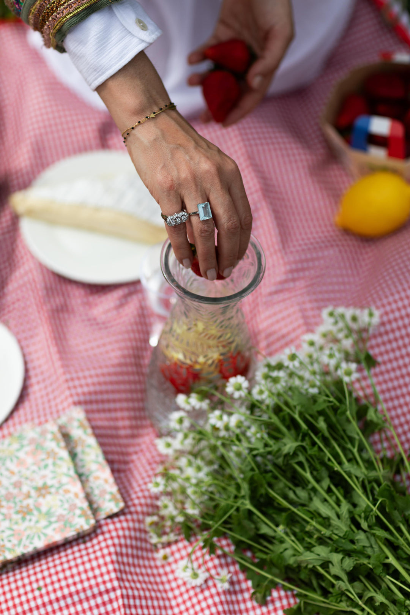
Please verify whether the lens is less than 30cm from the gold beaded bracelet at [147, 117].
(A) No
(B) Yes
A

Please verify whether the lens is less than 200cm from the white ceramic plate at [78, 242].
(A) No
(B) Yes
B

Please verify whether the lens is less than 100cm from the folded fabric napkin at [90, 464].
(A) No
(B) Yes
B

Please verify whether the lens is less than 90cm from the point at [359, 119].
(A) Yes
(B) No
B

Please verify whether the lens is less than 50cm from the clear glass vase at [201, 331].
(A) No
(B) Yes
A

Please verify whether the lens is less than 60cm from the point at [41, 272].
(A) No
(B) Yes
A

